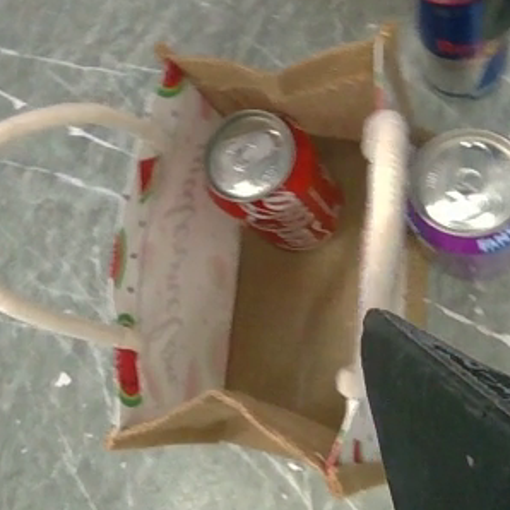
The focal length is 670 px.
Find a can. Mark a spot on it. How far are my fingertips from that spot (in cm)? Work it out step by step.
Where the fingertips would meet: pixel (185, 322), depth ≈ 14.9 cm
Can: pixel (271, 182), depth ≈ 36.4 cm
Forward = object depth - fingertip depth = 36.4 - 14.9 = 21.5 cm
Right of the fingertips ≈ 4.8 cm
Down from the fingertips ≈ -4.9 cm
Distance = sqrt(forward^2 + right^2 + down^2) = sqrt(21.5^2 + 4.8^2 + (-4.9)^2) = 22.6 cm
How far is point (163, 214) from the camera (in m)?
0.393
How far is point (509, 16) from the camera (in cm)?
31.4
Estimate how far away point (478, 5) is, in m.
0.337
